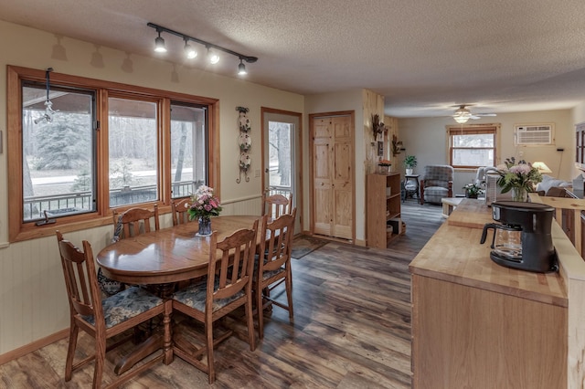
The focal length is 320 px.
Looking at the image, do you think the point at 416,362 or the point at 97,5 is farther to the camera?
the point at 97,5

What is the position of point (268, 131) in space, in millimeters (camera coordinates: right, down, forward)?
(-359, -929, 4773)

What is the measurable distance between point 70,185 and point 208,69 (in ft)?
6.25

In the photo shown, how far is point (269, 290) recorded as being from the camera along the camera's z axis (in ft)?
10.5

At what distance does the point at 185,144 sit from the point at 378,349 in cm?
290

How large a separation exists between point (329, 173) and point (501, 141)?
567 cm

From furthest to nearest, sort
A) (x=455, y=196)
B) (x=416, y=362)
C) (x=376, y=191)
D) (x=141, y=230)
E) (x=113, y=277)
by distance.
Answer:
1. (x=455, y=196)
2. (x=376, y=191)
3. (x=141, y=230)
4. (x=113, y=277)
5. (x=416, y=362)

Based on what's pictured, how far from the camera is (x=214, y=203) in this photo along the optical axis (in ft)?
8.96

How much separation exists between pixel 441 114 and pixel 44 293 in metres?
8.72

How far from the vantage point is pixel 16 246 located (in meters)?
2.41

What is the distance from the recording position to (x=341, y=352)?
2.40 metres

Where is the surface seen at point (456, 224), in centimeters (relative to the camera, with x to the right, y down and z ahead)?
(119, 22, 234)

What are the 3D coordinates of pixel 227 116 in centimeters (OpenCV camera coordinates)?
(-83, -99, 407)

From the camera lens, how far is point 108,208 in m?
2.98

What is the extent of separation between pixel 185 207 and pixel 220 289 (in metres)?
1.46

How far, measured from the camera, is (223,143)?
403 centimetres

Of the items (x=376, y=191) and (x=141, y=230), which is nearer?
(x=141, y=230)

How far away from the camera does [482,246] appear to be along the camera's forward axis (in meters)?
1.82

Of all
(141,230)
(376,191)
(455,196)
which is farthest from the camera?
(455,196)

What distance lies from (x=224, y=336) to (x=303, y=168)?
3489 millimetres

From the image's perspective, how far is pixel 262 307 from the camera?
8.75 ft

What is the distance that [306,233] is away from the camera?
18.5ft

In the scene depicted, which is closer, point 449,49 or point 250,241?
point 250,241
